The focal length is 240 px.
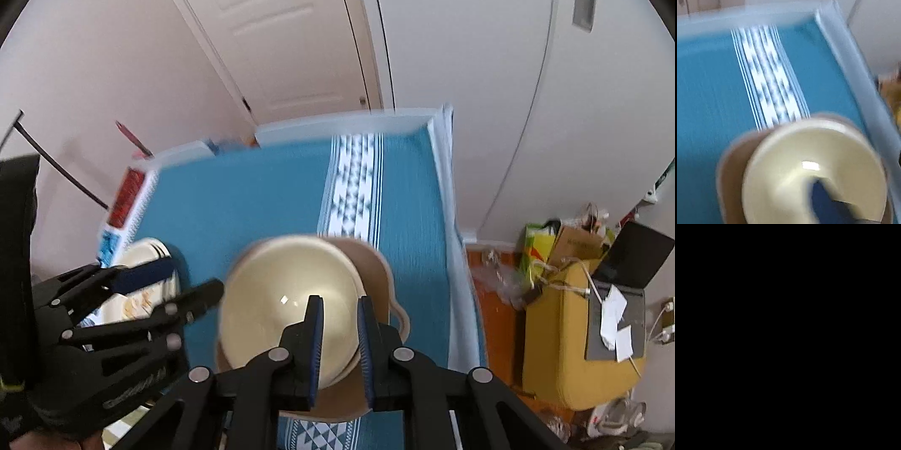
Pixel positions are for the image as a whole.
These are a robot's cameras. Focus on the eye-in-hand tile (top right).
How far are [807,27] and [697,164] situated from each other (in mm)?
280

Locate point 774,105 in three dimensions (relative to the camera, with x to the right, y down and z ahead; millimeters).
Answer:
(-20, -8, 322)

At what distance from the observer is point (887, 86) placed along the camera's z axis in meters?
0.941

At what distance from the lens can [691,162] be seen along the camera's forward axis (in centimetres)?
26.3

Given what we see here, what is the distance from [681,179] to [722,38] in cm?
22.6

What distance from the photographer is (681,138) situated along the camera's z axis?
0.274 m

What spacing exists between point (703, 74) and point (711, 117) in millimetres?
70

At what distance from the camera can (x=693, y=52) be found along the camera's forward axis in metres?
0.332

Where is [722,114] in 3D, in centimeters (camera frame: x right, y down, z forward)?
(-8.8, 0.3, 30.3)

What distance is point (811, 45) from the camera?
373 mm

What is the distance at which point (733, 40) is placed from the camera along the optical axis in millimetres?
356

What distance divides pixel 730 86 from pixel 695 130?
8.1 cm

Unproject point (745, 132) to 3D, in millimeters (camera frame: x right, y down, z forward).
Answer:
(-55, 26, 299)

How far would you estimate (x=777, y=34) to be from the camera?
376mm

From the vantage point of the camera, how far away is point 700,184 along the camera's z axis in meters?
0.253

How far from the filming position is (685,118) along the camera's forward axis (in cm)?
28.8

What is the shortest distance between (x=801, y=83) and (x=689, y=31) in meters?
0.188

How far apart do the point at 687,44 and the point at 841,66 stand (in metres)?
0.242
